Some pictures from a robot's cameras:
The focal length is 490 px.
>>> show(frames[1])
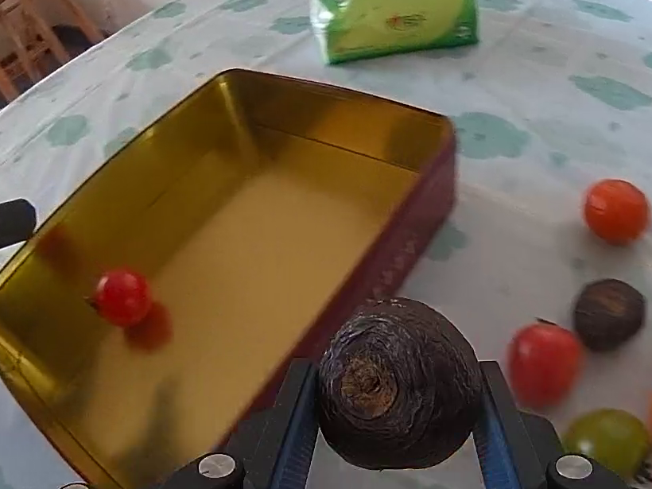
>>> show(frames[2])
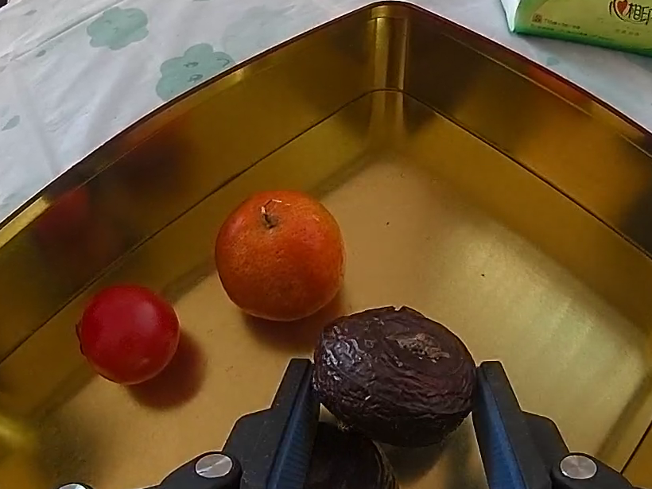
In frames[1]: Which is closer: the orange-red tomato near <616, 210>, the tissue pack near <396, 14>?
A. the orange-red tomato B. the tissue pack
A
